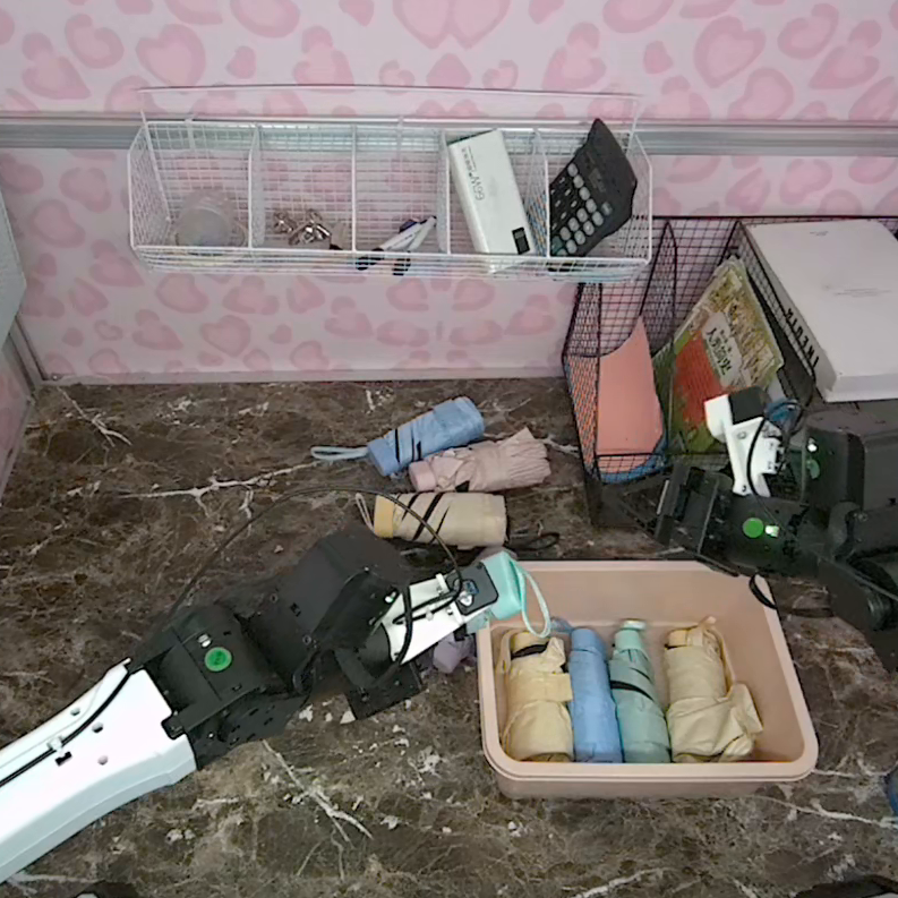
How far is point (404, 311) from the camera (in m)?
1.19
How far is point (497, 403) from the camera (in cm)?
120.5
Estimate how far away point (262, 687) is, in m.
0.49
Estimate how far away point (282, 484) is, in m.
1.11
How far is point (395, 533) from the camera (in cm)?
99.7
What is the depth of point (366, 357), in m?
1.25
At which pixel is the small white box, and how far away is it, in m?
(488, 178), 0.929 m
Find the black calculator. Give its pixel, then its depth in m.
(589, 197), 0.934 m
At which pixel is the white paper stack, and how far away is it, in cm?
(870, 321), 95.2 cm
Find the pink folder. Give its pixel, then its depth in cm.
(633, 409), 114.3 cm
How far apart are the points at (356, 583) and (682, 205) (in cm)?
77.4
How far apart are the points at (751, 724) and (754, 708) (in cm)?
1.6
